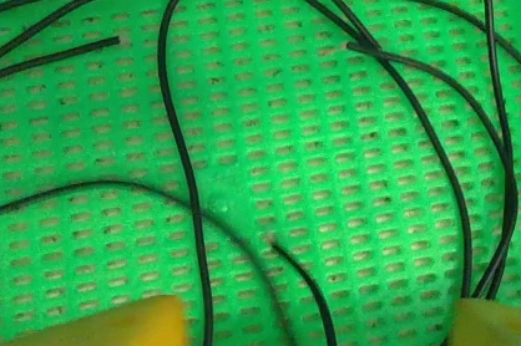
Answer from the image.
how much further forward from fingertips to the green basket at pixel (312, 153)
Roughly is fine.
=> Around 4in to go.
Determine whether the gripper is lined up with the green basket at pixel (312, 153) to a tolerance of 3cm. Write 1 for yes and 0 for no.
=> 1
